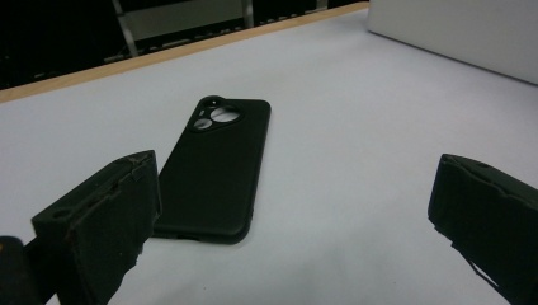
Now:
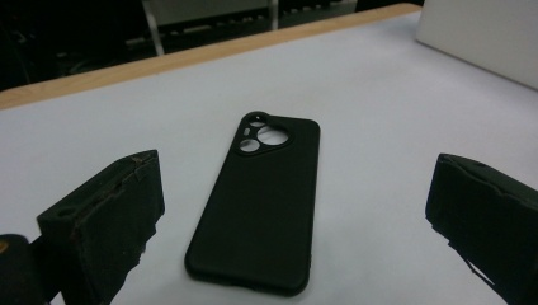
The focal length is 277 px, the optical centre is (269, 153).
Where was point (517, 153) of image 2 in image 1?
[448, 116]
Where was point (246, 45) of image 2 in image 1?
[211, 45]
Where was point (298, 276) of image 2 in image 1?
[238, 225]
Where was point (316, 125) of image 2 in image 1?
[267, 104]
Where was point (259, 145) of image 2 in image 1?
[211, 123]
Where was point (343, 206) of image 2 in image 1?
[287, 169]
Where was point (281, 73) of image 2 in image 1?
[239, 64]
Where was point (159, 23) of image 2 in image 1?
[136, 38]
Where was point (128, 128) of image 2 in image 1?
[91, 120]
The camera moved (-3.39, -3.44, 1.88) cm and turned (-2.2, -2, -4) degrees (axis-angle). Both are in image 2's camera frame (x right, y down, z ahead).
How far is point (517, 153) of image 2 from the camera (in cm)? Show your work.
In image 1: (448, 116)
Lens distortion: small
Corrected for the turn = (448, 116) rotated by (2.2, 2, 4) degrees = (466, 117)
Parallax in x = 466 - 517 = -51 px
Pixels from centre = 466 - 269 = 197 px
Depth = (focal length · move right - pixels from centre · move ahead) / parallax = (277 · (-3.39) - 197 · 1.88) / (-51) = (-939.03 - 370.36) / (-51) = -1309.39 / (-51) = 25.7 cm
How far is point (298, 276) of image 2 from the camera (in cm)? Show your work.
In image 1: (238, 225)
Lens distortion: small
Corrected for the turn = (238, 225) rotated by (2.2, 2, 4) degrees = (243, 212)
Parallax in y = 212 - 276 = -64 px
Pixels from centre = 212 - 153 = 59 px
Depth = (focal length · move down - pixels from centre · move ahead) / parallax = (277 · (-3.44) - 59 · 1.88) / (-64) = (-952.88 - 110.92) / (-64) = -1063.8 / (-64) = 16.6 cm
